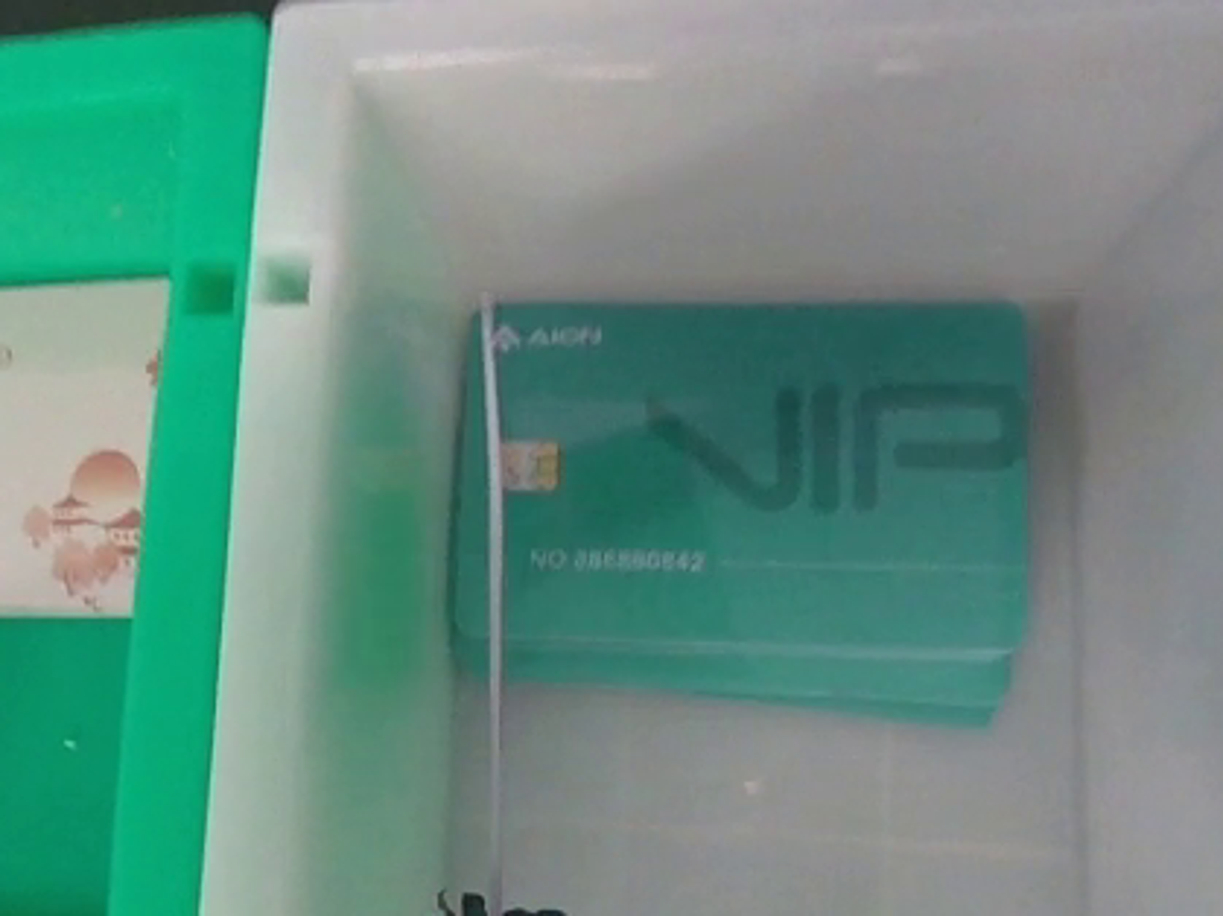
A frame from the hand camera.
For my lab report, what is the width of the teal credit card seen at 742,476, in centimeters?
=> About 5.4 cm
